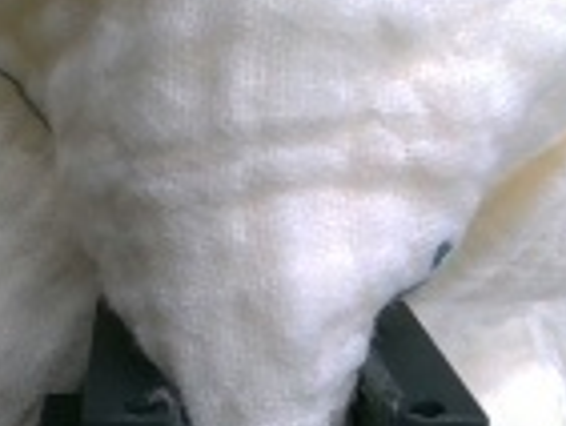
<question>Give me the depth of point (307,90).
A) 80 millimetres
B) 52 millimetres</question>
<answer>A) 80 millimetres</answer>
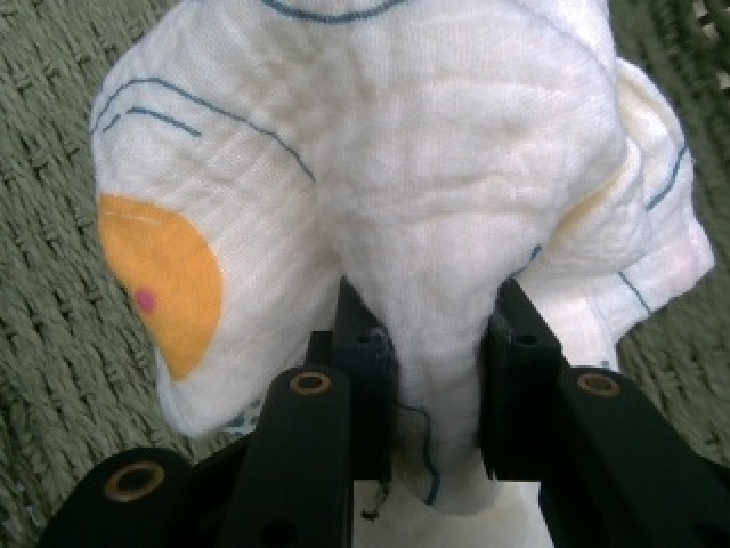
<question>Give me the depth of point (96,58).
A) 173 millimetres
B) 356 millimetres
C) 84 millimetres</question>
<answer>A) 173 millimetres</answer>
